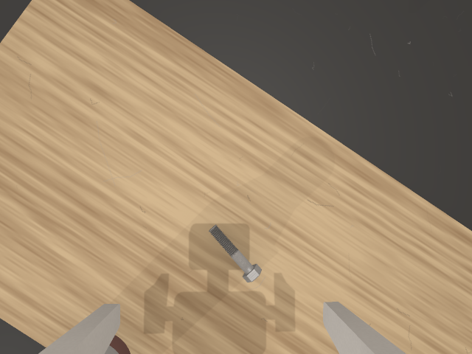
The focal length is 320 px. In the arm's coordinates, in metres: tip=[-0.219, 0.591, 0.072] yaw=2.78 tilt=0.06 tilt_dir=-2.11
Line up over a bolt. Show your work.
Bolt: at (237, 255)
Going straight down, the gripper lands at: (221, 249)
Error right in the image: about 0.012 m
Error up in the image: about -0.003 m
Image right, in the arm's axes = (cos(yaw), sin(yaw)) = (cos(2.78), sin(2.78)) = (-0.935, 0.354)
Image up, in the arm's axes = (-sin(yaw), cos(yaw)) = (-0.354, -0.935)
Move = error right * image right + error up * image up = 0.012 * (-0.935, 0.354) + (-0.003) * (-0.354, -0.935) = (-0.010, 0.007) m
Target = tip + move = (-0.219, 0.591) + (-0.010, 0.007) = (-0.229, 0.598) m
Length of the move = sqrt((-0.010)^2 + 0.007^2) = 0.012 m
Lined up before moving (within 0.02 m)? 0.012 < 0.02, so yes
